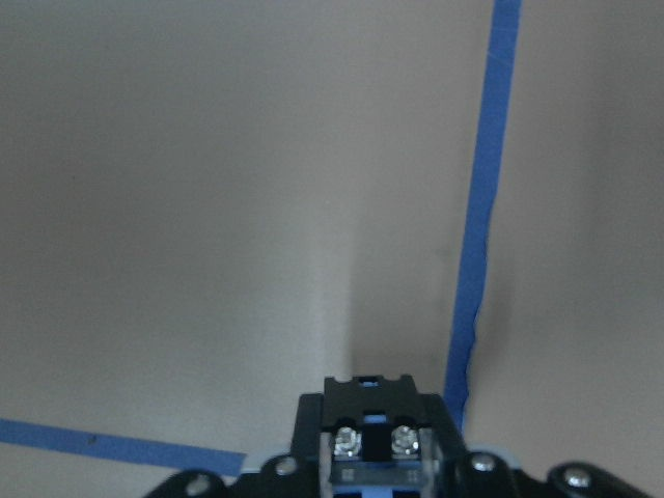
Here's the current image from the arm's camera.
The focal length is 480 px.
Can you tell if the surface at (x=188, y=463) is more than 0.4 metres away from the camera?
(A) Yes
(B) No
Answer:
B
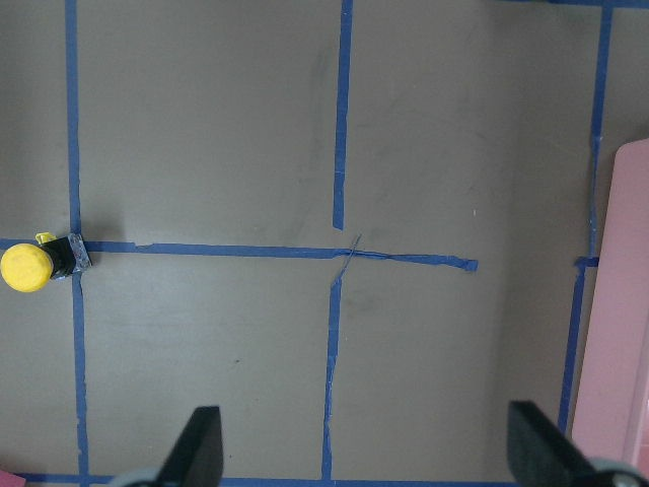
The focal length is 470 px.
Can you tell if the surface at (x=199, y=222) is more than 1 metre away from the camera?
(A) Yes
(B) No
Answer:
B
